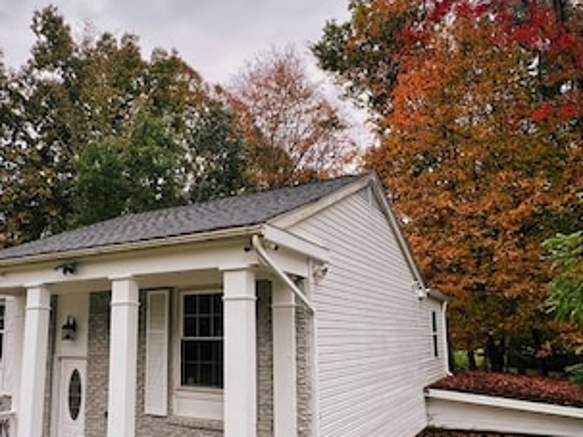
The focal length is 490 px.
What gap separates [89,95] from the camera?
75.3 feet

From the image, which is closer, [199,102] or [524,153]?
[524,153]

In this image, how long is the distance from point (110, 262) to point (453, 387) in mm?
9570

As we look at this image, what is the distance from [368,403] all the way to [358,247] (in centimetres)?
256

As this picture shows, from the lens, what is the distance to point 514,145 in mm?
14308

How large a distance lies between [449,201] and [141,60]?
16777 millimetres

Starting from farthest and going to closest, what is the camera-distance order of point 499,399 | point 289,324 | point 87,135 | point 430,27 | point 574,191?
point 87,135, point 430,27, point 574,191, point 499,399, point 289,324

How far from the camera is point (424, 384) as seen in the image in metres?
12.4

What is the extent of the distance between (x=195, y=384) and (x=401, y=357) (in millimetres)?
5103

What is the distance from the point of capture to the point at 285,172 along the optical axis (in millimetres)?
20541

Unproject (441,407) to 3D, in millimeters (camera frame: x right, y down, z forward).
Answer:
(3534, 4630, 12151)

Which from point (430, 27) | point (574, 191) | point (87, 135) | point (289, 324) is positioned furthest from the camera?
point (87, 135)

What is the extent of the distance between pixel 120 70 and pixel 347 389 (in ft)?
69.2

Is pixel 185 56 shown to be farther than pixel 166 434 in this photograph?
Yes

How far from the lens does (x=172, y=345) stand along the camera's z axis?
23.1ft

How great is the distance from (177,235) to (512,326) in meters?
12.1

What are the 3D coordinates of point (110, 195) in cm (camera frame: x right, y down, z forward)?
(-688, -81, 1794)

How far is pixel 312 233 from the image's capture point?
670cm

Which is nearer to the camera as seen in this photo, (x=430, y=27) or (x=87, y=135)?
(x=430, y=27)

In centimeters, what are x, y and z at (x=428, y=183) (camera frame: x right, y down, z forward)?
(371, -88, 1478)

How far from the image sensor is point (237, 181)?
19809 mm

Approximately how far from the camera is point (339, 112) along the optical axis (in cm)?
2136

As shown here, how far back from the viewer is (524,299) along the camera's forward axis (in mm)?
13927
